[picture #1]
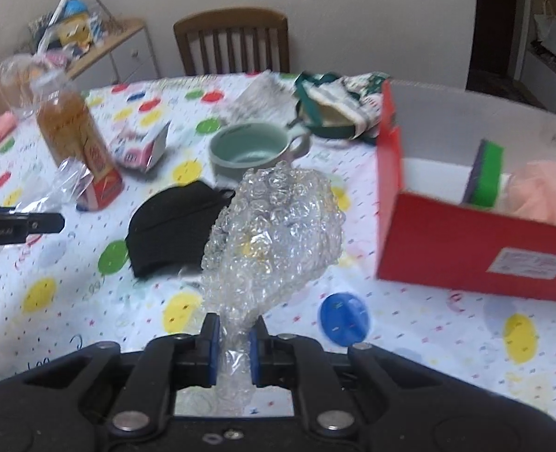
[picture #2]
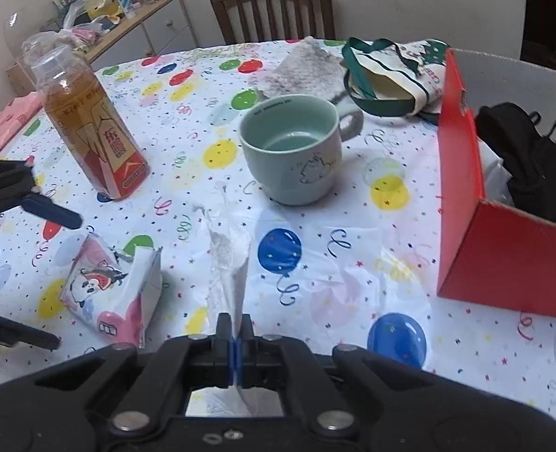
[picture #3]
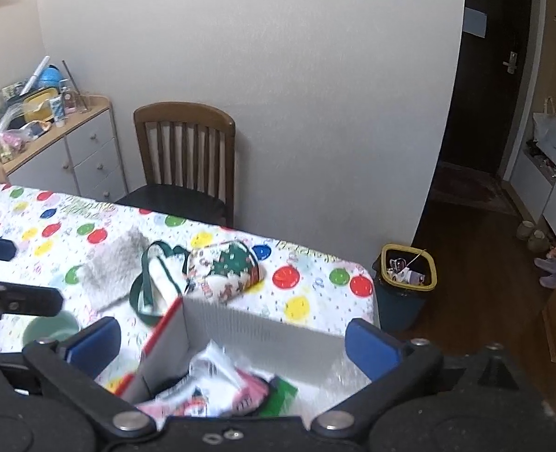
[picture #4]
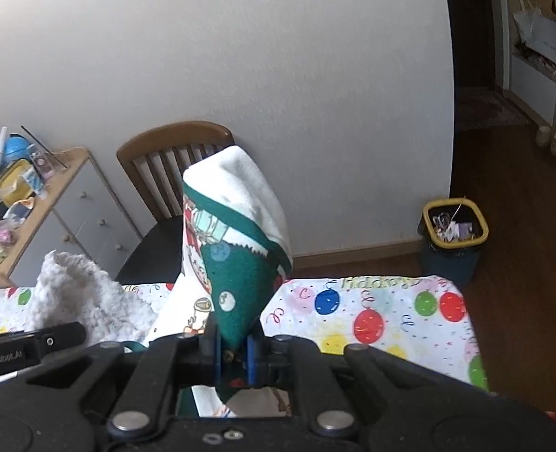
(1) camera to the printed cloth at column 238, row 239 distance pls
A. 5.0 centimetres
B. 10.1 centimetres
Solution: B
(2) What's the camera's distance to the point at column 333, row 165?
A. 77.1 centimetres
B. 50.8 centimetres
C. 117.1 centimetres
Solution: C
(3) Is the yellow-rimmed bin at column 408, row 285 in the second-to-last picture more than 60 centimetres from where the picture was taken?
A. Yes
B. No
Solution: A
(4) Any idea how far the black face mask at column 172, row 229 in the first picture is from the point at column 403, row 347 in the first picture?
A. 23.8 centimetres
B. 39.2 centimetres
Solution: A
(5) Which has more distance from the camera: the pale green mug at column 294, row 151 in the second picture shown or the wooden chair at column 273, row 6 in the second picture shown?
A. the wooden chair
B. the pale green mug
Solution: A
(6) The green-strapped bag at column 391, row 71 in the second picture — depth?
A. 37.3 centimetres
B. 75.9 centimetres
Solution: A
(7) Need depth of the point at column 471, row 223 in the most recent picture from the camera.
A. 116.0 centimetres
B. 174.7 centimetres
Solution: A
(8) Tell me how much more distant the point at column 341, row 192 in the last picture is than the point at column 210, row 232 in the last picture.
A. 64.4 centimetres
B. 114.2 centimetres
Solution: B
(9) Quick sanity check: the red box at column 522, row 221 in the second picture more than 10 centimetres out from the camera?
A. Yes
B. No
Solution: A
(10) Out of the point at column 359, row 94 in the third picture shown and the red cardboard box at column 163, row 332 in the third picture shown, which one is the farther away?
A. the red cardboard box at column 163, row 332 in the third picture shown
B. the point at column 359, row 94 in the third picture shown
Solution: B
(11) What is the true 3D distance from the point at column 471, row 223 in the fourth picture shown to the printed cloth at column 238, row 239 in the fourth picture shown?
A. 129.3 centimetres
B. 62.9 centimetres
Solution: A
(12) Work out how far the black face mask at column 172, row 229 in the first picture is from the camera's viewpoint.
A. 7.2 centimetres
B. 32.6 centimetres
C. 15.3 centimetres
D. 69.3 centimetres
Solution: B
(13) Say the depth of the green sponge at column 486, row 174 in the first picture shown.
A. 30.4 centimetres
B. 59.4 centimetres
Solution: A
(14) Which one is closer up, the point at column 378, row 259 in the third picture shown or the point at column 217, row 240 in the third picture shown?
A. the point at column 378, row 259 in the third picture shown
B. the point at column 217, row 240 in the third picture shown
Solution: B
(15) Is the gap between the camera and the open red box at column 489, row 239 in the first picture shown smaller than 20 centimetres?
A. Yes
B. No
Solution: B
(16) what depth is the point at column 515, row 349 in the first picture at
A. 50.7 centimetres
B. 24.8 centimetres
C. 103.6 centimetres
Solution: B
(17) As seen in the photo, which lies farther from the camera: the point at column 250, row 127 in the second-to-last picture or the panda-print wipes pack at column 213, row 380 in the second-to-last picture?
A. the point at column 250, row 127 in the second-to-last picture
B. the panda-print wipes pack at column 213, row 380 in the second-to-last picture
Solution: A
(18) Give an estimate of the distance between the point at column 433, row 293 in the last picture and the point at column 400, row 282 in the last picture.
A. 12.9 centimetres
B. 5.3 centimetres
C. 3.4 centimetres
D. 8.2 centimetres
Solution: B
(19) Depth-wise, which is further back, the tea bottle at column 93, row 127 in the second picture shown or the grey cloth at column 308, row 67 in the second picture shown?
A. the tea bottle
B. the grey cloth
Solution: B
